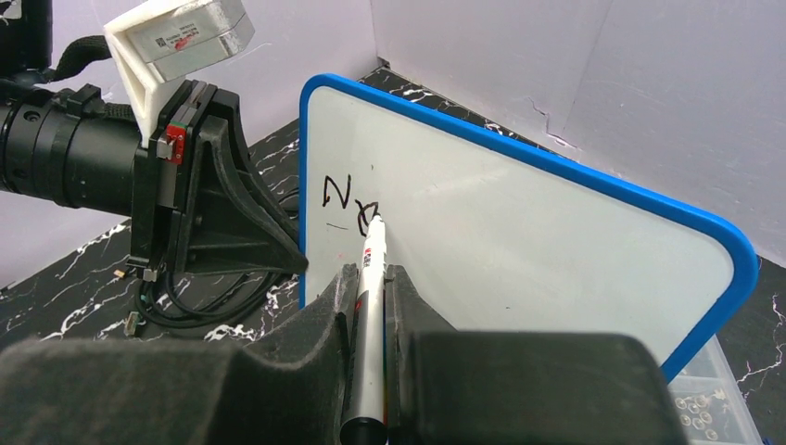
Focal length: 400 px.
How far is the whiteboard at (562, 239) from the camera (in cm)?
18.6
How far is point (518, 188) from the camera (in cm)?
16.5
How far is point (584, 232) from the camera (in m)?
0.156
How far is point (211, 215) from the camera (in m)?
0.232
